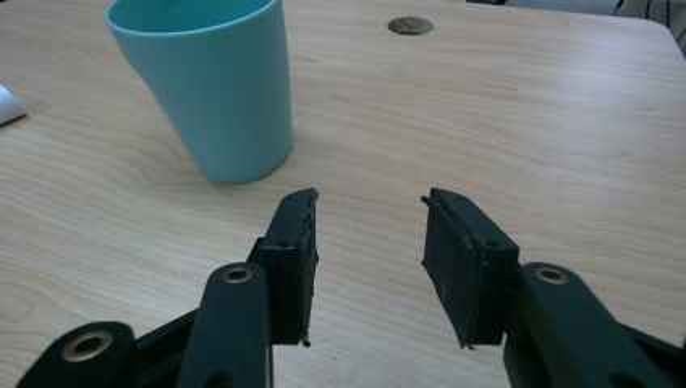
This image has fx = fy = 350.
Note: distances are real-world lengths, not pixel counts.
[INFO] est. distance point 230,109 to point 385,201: 10.2 cm
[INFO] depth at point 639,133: 24.5 cm
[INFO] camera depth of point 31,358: 15.7 cm
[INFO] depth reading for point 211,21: 21.7 cm
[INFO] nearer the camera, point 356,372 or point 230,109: point 356,372
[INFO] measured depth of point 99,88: 31.6 cm
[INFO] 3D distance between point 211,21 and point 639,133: 29.9 cm
